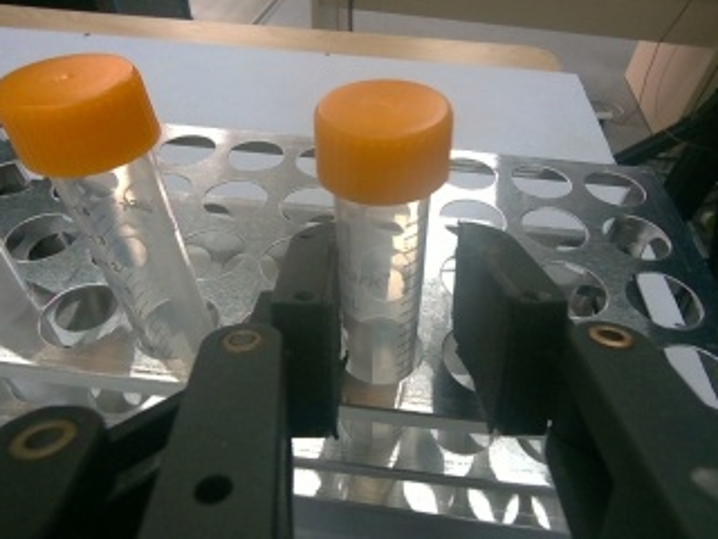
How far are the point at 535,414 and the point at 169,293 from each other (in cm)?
7.3

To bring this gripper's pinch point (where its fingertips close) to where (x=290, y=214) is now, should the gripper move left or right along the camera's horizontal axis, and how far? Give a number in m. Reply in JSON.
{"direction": "left", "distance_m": 0.030}

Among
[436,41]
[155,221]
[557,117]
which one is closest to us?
[155,221]

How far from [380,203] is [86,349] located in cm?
8.2

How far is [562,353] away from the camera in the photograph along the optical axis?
0.076 metres

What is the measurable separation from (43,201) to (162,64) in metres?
0.271

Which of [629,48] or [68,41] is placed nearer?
[68,41]

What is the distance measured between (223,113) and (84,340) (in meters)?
0.245

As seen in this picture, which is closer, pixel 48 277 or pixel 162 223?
pixel 162 223

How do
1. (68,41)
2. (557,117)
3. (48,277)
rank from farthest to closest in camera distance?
(68,41)
(557,117)
(48,277)

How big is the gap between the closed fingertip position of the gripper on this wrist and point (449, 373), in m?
0.022

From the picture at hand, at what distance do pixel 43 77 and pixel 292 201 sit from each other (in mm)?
83

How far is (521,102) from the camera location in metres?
0.344

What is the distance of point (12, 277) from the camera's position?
0.111m

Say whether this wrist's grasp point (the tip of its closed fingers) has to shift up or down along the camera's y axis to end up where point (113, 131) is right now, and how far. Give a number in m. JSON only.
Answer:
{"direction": "up", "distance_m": 0.027}

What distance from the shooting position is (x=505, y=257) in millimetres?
86

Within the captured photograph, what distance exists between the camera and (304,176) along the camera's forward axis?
0.155 metres

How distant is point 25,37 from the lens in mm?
397

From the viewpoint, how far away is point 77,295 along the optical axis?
11.8 cm

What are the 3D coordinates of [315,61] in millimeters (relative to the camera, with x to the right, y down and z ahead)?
(-34, -162, 380)

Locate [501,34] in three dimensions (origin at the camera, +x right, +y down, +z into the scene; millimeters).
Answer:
(595, -977, 2017)

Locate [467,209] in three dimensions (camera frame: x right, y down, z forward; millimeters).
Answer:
(32, -17, 141)

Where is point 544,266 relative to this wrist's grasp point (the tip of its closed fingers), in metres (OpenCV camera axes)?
(0.037, -0.007, 0.011)

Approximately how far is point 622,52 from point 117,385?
257.6cm

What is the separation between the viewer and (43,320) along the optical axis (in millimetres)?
113

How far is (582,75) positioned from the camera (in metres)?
1.987

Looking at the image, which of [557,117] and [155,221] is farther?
[557,117]
